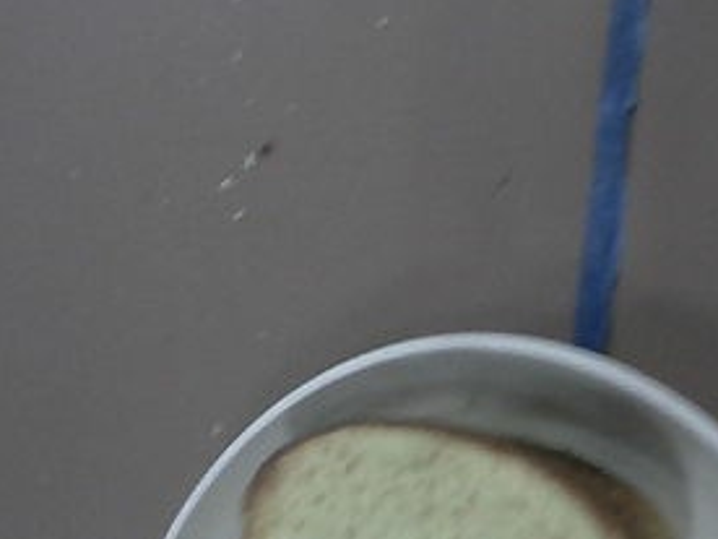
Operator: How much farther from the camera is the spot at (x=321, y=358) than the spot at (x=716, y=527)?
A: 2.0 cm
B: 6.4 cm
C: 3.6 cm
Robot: B: 6.4 cm
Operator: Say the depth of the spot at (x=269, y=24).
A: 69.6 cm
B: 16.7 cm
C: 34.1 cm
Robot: C: 34.1 cm
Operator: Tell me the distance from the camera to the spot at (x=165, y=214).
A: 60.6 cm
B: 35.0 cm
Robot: B: 35.0 cm
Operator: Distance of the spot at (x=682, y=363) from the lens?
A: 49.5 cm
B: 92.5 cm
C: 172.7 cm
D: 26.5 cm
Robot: D: 26.5 cm
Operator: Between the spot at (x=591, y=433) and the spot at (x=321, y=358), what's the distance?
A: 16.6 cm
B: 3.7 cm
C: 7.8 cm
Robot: C: 7.8 cm
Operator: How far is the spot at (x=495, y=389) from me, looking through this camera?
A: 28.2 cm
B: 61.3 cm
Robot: A: 28.2 cm
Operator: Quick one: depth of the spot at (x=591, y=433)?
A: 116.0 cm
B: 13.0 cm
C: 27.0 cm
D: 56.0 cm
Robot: C: 27.0 cm
